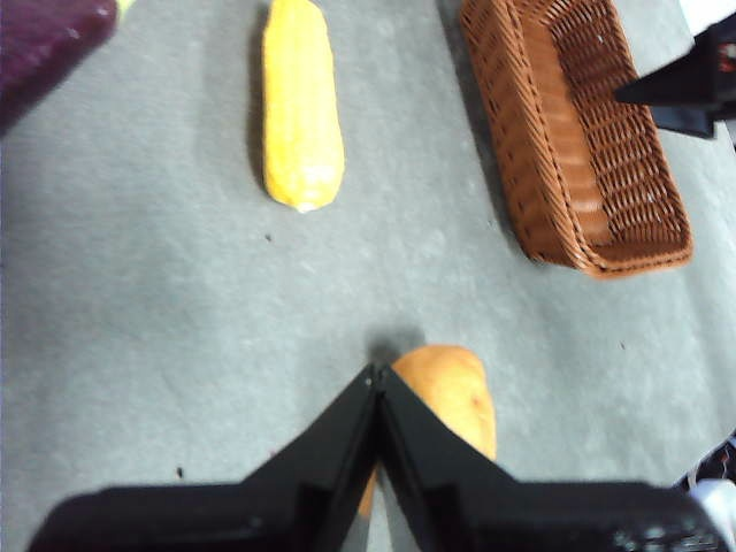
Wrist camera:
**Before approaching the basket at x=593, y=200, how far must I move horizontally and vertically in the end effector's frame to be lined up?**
20 centimeters to the right / 3 centimeters down.

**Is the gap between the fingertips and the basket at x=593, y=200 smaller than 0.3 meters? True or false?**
False.

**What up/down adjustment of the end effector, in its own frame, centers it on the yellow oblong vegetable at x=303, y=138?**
4 centimeters up.

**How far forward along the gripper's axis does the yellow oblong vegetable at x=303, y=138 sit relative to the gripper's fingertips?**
~16 centimeters.

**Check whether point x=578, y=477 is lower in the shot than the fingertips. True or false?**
True.

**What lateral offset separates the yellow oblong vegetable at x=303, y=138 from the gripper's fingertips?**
4 centimeters to the left.

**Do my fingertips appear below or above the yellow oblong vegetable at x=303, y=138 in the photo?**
Below.

